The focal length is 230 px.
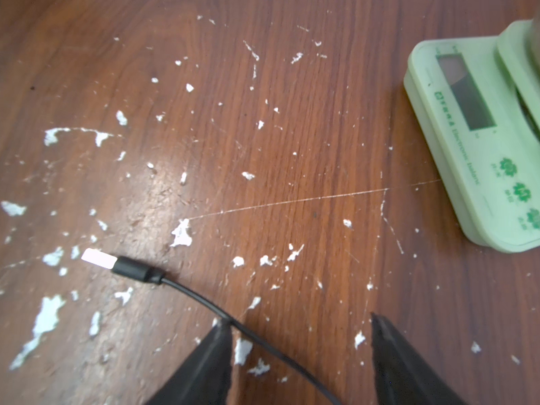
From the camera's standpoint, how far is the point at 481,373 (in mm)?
105

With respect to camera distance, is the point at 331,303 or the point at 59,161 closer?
the point at 331,303

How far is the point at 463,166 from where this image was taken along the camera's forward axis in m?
0.118

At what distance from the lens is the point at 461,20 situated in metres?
0.179

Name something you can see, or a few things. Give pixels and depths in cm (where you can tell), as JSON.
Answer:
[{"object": "electronic scale", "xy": [493, 140], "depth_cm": 12.0}, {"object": "thin black cable", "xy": [206, 303]}]

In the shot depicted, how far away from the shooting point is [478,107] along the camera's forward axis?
0.412ft

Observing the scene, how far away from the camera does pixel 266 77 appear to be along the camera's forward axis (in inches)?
6.07

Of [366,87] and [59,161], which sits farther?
[366,87]

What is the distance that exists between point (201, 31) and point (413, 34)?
0.537ft

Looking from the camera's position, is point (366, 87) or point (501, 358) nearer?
point (501, 358)

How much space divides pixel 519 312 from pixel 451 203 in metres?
0.068

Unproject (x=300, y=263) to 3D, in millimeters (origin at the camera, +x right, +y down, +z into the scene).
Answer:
(17, 30, 120)

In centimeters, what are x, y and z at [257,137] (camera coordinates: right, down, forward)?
(-0.6, -3.7, 14.1)

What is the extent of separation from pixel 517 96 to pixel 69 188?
266mm

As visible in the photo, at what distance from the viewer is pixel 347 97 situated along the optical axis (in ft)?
0.499

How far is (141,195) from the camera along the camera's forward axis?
0.130 meters

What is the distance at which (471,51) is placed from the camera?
0.137 m

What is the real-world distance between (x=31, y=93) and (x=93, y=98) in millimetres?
31
